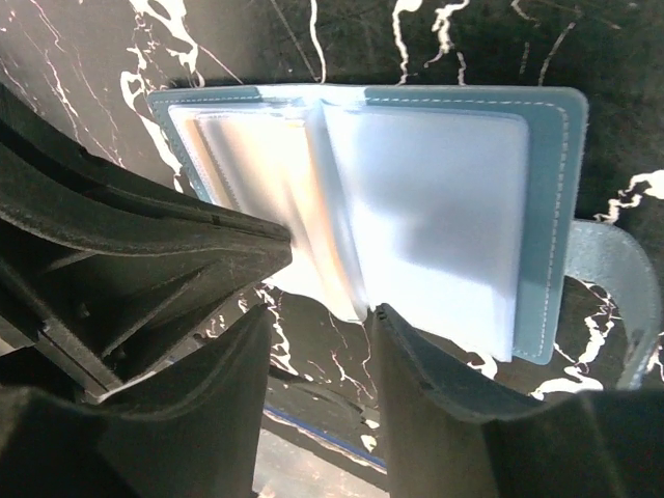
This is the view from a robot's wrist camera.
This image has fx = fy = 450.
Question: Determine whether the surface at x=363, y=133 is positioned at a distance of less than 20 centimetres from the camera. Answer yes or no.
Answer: yes

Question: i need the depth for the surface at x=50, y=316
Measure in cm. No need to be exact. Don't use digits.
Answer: eleven centimetres

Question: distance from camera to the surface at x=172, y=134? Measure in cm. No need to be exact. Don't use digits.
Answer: twenty centimetres

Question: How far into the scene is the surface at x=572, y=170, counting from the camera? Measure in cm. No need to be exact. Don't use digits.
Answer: eleven centimetres

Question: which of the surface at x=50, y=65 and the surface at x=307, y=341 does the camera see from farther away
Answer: the surface at x=307, y=341

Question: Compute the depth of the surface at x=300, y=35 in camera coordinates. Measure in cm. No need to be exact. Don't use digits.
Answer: fourteen centimetres

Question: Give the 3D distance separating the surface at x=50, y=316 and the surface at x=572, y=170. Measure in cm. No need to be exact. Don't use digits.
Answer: fourteen centimetres

